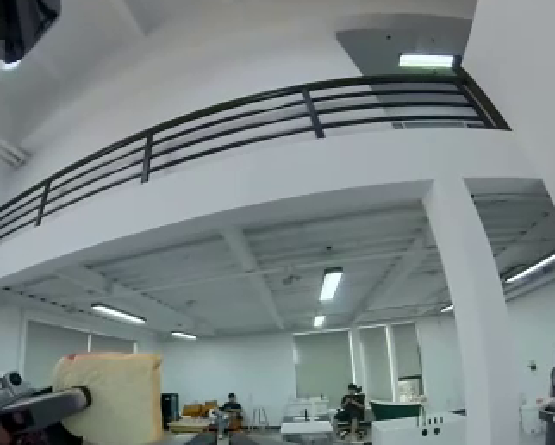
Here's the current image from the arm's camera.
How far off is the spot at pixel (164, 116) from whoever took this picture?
9.2 ft

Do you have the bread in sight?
yes

